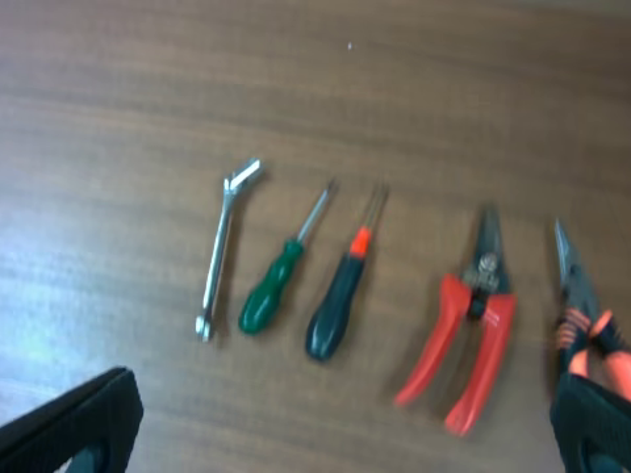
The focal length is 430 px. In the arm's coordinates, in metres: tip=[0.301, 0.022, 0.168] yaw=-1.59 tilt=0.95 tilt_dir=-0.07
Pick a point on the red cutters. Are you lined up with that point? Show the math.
Red cutters: at (475, 312)
Spot straight below the gripper: (325, 443)
Offset right in the image ≈ 0.098 m
Offset up in the image ≈ 0.080 m
Image right, in the arm's axes = (cos(yaw), sin(yaw)) = (cos(-1.59), sin(-1.59)) = (-0.019, -1.000)
Image up, in the arm's axes = (-sin(yaw), cos(yaw)) = (1.000, -0.019)
Move = offset right · image right + offset up · image up = 0.098 · (-0.019, -1.000) + 0.080 · (1.000, -0.019) = (0.078, -0.100) m
Goal = tip + move = (0.301, 0.022) + (0.078, -0.100) = (0.379, -0.078) m
Distance to move = √(0.078² + (-0.100)²) = 0.127 m
Lined up (within 0.02 m)? 0.127 ≥ 0.02, so no
